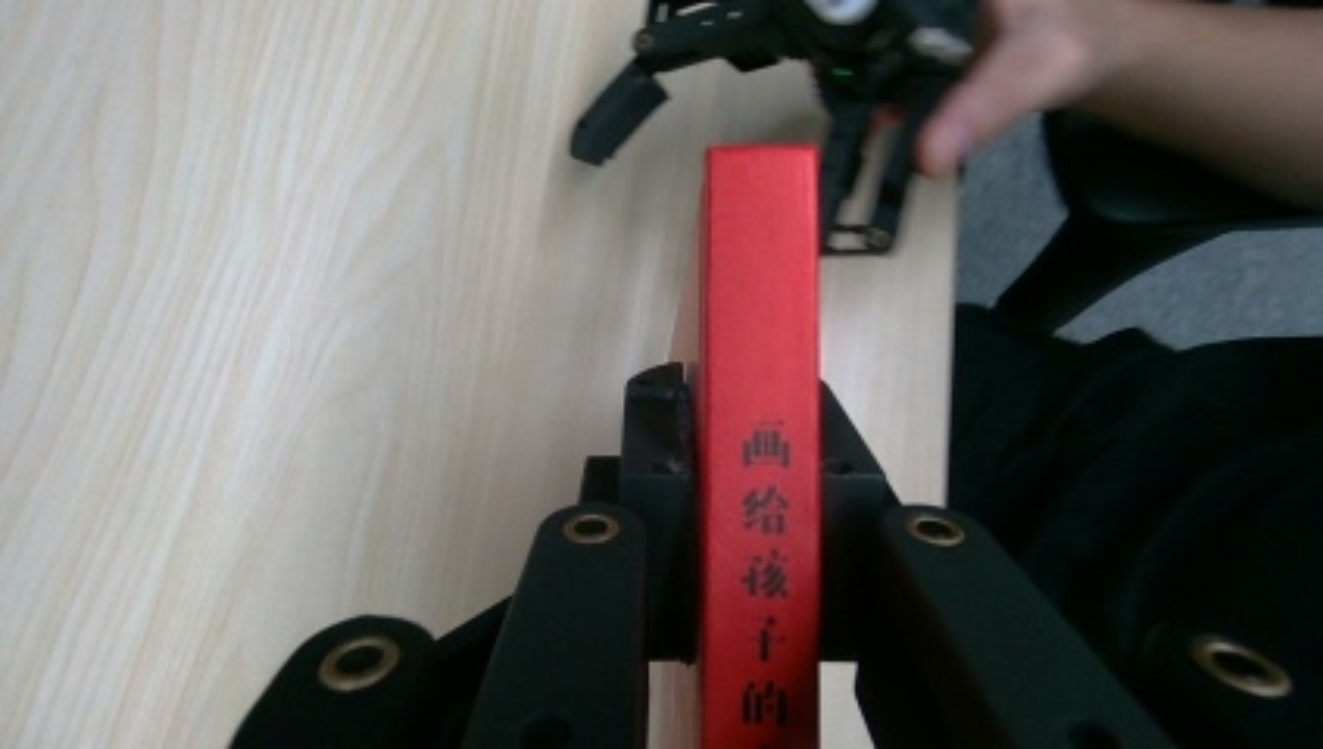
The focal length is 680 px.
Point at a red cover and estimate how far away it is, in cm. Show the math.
Location: (759, 425)
Edges: (700, 447), (819, 447)
Size in pixels = 819 - 700 = 119 px
Physical size: about 1.3 cm
Depth = focal length * physical size / size in pixels = 680 * 1.3 / 119 = 7.4 cm
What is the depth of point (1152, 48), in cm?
25.9
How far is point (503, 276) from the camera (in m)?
0.281
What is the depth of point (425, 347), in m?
0.270
